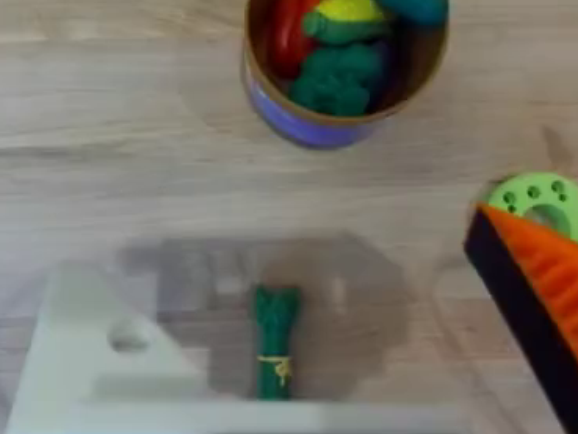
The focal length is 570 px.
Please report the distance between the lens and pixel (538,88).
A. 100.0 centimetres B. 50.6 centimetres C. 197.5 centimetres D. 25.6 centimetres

B

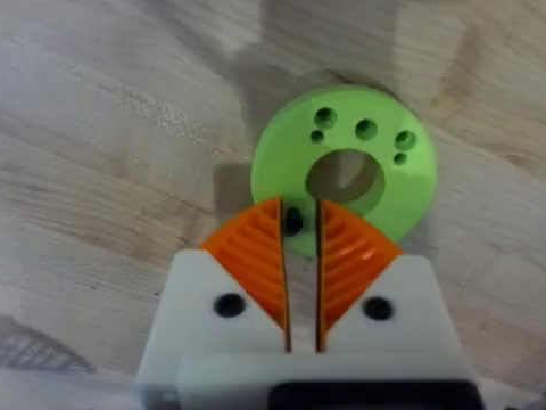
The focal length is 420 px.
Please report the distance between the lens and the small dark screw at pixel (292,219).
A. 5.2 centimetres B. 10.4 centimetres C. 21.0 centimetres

C

